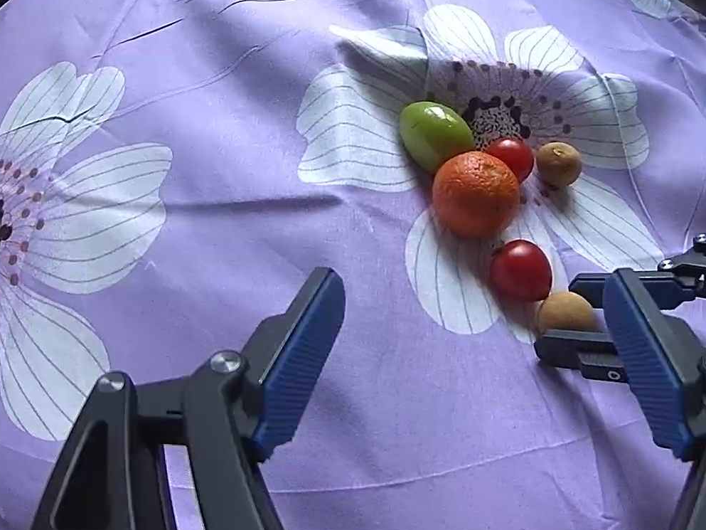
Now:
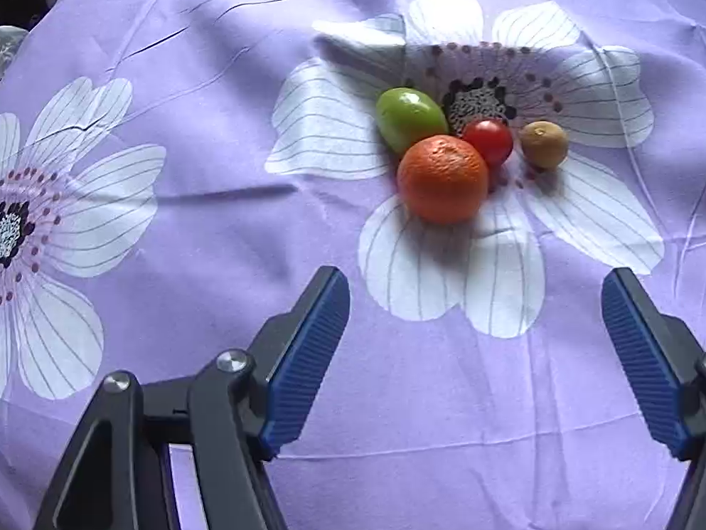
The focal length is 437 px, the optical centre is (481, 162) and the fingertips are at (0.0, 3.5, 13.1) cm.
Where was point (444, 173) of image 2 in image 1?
[488, 188]
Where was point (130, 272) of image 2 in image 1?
[138, 288]
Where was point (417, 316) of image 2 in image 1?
[468, 330]
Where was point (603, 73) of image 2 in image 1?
[606, 99]
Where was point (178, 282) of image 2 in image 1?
[201, 298]
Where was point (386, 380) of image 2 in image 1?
[453, 394]
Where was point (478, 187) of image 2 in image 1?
[513, 203]
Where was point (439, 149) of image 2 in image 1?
[479, 165]
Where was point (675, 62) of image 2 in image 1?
[664, 91]
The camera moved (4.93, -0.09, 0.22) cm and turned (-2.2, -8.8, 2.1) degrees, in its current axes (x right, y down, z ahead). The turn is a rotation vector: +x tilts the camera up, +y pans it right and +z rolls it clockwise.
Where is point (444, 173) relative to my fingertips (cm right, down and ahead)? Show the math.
Match in image 1: (488, 188)
Lens distortion: small
Corrected for the turn = (488, 188) rotated by (2.2, 8.8, -2.1) degrees = (556, 170)
Disparity in x = 556 − 444 = 112 px
Pixels from centre = 556 − 481 = 75 px
Depth = (focal length × move right − pixels from centre × move ahead) / disparity = (437 × 4.93 − 75 × 0.22) / 112 = (2154.41 − 16.5) / 112 = 2137.91 / 112 = 19.1 cm
Right of the camera = (x − centre x) × depth / focal length = (444 − 481) × 19.1 / 437 = -1.6 cm
Down from the camera = (y − centre y) × depth / focal length = (173 − 162) × 19.1 / 437 = 0.5 cm
From the fingertips = (right, down, depth) − fingertips = (-1.6, 0.5, 19.1) − (0.0, 3.5, 13.1) = (-1.6, -3.0, 6.0) cm
Between the fingers? no
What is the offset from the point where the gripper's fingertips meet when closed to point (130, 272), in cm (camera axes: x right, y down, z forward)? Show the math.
Match in image 1: (138, 288)
Lens distortion: too large to triangulate
Estimated depth ≈ 15.0 cm
Right of the camera ≈ -16.4 cm
Down from the camera ≈ 5.1 cm
From the fingertips = (right, down, depth) − fingertips = (-16.4, 5.1, 15.0) − (0.0, 3.5, 13.1) = (-16.4, 1.6, 1.9) cm
Between the fingers? no
